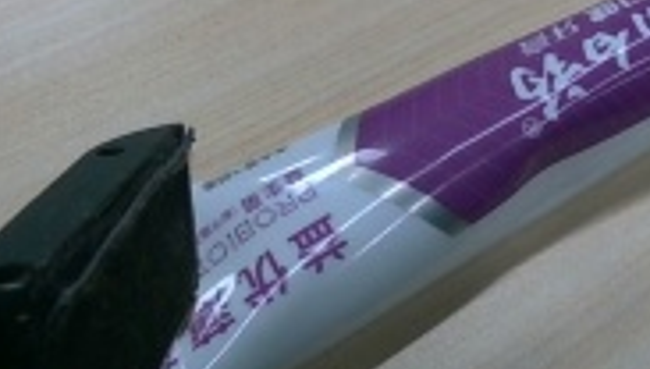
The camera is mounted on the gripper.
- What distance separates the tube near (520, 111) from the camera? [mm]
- 131 mm.
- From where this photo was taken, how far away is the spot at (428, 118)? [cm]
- 13.4 cm.
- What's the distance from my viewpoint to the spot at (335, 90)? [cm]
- 16.6 cm.
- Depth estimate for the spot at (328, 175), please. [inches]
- 5.2 in.
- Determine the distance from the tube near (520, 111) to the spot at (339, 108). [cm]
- 4.4 cm.
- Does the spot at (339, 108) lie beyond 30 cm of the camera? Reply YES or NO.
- NO.
